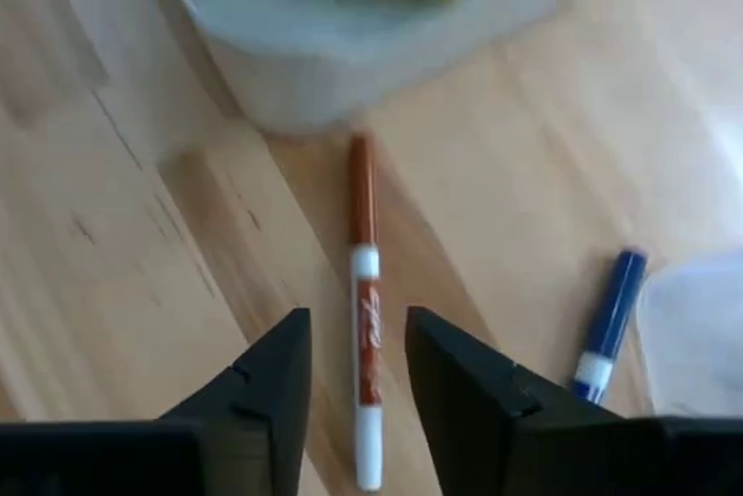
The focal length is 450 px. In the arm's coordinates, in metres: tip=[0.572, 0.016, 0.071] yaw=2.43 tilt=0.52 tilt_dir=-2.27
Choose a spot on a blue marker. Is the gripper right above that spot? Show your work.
Blue marker: at (608, 324)
Where the gripper would land: (347, 323)
Gap right in the image ≈ 0.103 m
Gap up in the image ≈ -0.001 m
Image right, in the arm's axes = (cos(yaw), sin(yaw)) = (cos(2.43), sin(2.43)) = (-0.757, 0.653)
Image up, in the arm's axes = (-sin(yaw), cos(yaw)) = (-0.653, -0.757)
Move = gap right * image right + gap up * image up = 0.103 * (-0.757, 0.653) + (-0.001) * (-0.653, -0.757) = (-0.077, 0.068) m
Goal = tip + move = (0.572, 0.016) + (-0.077, 0.068) = (0.495, 0.084) m
Distance to move = sqrt((-0.077)^2 + 0.068^2) = 0.103 m
Lined up (within 0.02 m)? 0.103 >= 0.02, so no
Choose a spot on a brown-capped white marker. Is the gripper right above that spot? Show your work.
Brown-capped white marker: at (363, 310)
Where the gripper would land: (347, 323)
Gap right in the image ≈ 0.006 m
Gap up in the image ≈ 0.005 m
Image right, in the arm's axes = (cos(yaw), sin(yaw)) = (cos(2.43), sin(2.43)) = (-0.757, 0.653)
Image up, in the arm's axes = (-sin(yaw), cos(yaw)) = (-0.653, -0.757)
Move = gap right * image right + gap up * image up = 0.006 * (-0.757, 0.653) + 0.005 * (-0.653, -0.757) = (-0.008, 0.000) m
Goal = tip + move = (0.572, 0.016) + (-0.008, 0.000) = (0.564, 0.016) m
Distance to move = sqrt((-0.008)^2 + 0.000^2) = 0.008 m
Lined up (within 0.02 m)? 0.008 < 0.02, so yes
